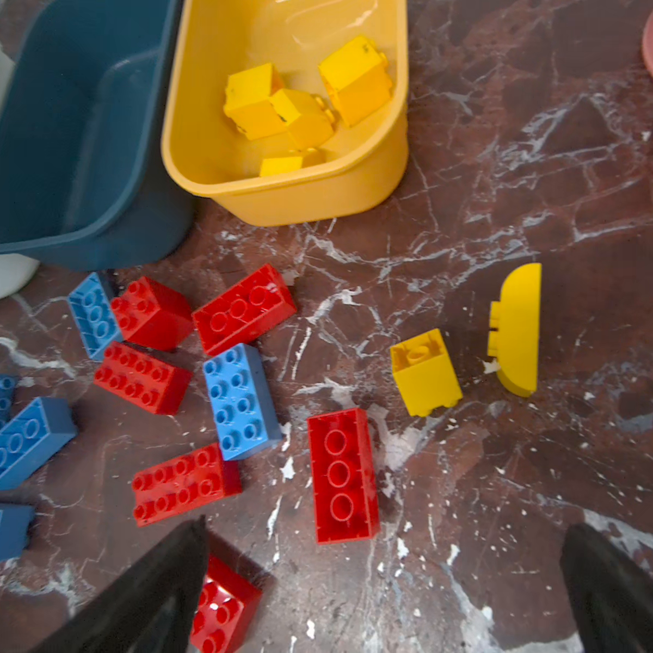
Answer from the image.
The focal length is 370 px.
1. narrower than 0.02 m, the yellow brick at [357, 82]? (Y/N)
N
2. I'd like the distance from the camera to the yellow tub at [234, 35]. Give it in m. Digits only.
0.311
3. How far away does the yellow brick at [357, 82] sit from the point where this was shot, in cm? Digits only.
25.7
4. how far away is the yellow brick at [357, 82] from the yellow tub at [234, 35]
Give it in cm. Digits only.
13.9
